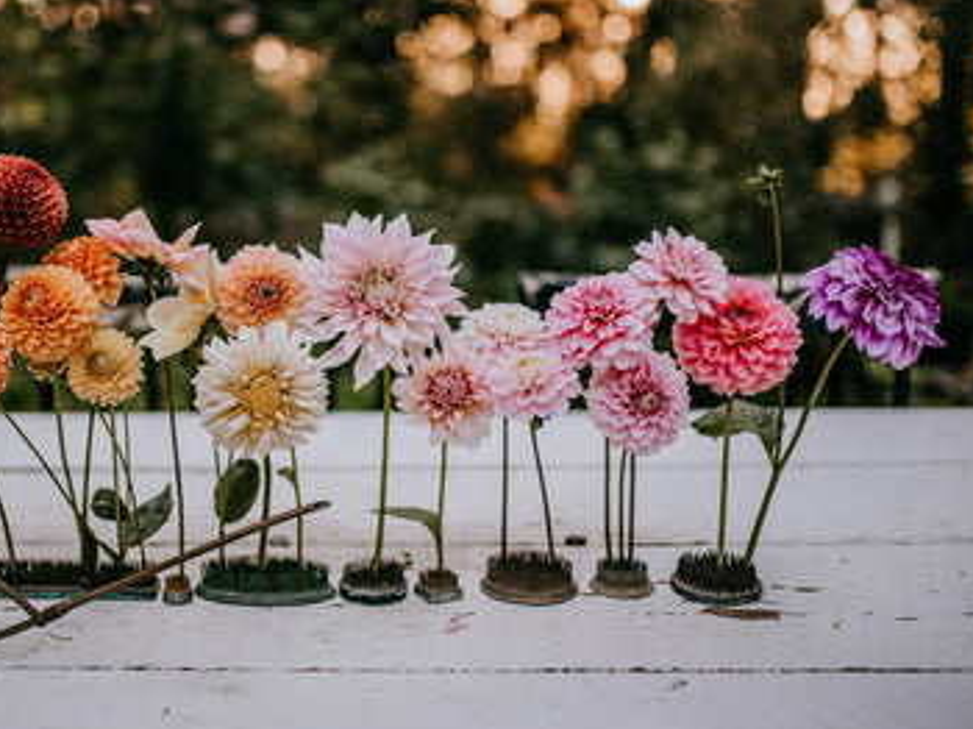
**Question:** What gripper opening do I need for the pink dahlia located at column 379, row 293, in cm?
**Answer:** 11.8 cm

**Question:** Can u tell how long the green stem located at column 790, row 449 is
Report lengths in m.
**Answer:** 0.202 m

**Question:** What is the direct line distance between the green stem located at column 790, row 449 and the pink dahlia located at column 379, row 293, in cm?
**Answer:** 35.2 cm

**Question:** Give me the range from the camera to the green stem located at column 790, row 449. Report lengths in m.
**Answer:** 1.056 m

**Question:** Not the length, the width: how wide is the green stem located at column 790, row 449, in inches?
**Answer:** 0.2 in

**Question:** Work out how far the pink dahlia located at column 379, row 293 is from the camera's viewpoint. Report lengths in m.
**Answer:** 1.006 m

